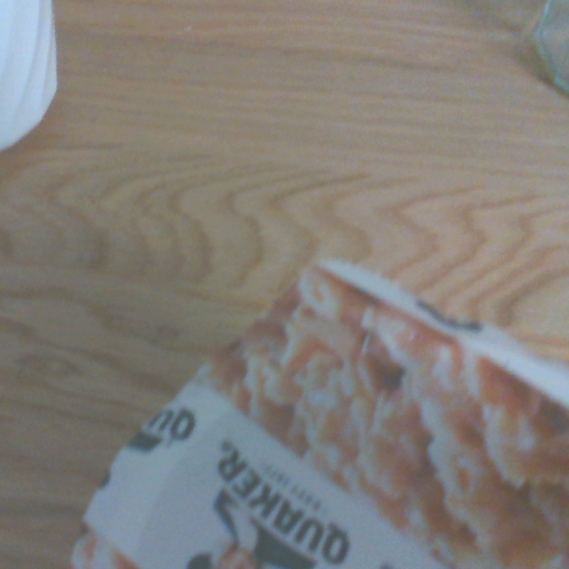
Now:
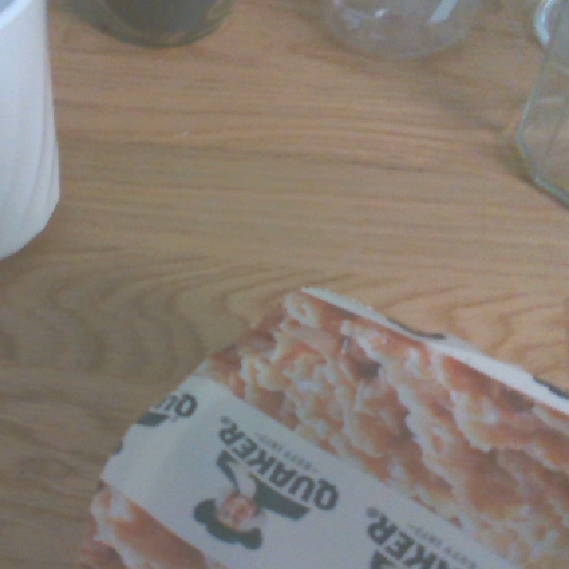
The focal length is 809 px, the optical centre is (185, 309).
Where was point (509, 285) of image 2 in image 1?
[528, 186]
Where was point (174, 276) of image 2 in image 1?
[179, 174]
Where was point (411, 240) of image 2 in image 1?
[427, 140]
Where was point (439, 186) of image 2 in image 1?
[457, 86]
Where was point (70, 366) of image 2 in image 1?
[70, 263]
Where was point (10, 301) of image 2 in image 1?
[6, 198]
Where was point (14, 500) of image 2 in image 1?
[13, 396]
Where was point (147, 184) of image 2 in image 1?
[150, 79]
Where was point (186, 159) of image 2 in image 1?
[191, 55]
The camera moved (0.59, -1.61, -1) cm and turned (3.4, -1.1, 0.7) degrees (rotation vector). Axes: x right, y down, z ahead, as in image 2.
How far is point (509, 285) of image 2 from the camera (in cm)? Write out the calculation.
Same point in image 1: (528, 186)
Lens distortion: small
With the camera's turn undone = (528, 186) rotated by (-3.4, 1.1, -0.7) degrees = (543, 230)
Disparity in y = 230 - 285 = -55 px
Pixels from centre = 230 - 309 = -79 px
Depth = (focal length · move down - pixels from centre · move ahead) / disparity = (809 · (-1.61) - (-79) · (-1)) / (-55) = (-1302.49 - 79) / (-55) = -1381.49 / (-55) = 25.1 cm
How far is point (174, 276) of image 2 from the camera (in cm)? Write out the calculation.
Same point in image 1: (179, 174)
Lens distortion: small
With the camera's turn undone = (179, 174) rotated by (-3.4, 1.1, -0.7) degrees = (193, 223)
Disparity in y = 223 - 276 = -53 px
Pixels from centre = 223 - 309 = -86 px
Depth = (focal length · move down - pixels from centre · move ahead) / disparity = (809 · (-1.61) - (-86) · (-1)) / (-53) = (-1302.49 - 86) / (-53) = -1388.49 / (-53) = 26.2 cm
